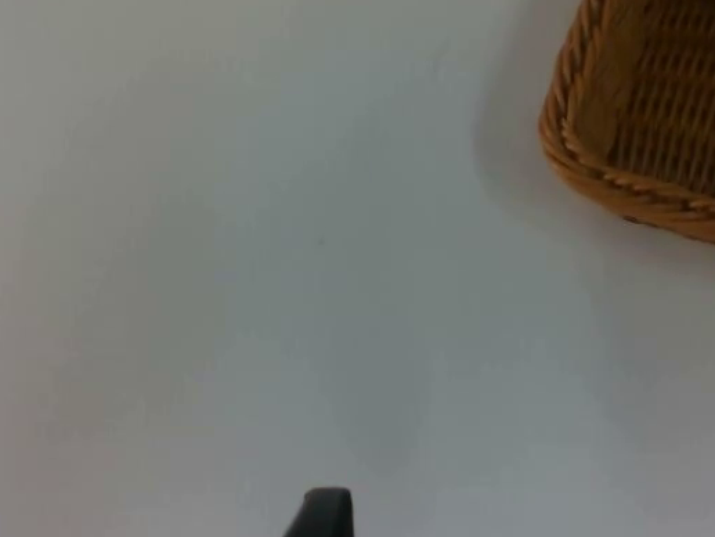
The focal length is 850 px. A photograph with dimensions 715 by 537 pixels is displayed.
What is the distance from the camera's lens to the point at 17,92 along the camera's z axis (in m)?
0.434

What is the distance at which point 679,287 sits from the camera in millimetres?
383

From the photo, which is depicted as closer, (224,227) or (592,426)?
(592,426)

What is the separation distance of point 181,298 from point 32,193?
0.092 m

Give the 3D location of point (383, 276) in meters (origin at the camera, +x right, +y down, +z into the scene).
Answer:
(0.012, 0.004, 0.393)

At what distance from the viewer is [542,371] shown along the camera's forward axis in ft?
1.228

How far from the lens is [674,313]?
1.244ft

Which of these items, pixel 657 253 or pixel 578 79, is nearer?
pixel 578 79

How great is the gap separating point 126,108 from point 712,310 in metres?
0.294

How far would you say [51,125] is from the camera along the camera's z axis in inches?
16.81

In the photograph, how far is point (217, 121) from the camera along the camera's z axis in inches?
16.65

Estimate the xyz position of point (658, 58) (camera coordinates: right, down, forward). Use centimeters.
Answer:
(14.3, -9.9, 40.9)

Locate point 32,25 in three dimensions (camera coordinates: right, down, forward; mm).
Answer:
(-165, -123, 446)

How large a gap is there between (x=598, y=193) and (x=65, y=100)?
26.3cm

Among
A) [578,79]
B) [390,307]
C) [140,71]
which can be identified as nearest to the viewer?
[578,79]

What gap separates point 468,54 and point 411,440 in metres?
0.193

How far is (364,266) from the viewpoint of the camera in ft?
1.295

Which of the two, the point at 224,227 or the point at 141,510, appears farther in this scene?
the point at 224,227

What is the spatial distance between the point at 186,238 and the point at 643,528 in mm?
241

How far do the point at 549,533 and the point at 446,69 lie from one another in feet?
0.738

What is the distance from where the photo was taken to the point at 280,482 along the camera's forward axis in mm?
365

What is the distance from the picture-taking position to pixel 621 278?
15.18 inches

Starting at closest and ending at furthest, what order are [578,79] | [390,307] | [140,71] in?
1. [578,79]
2. [390,307]
3. [140,71]
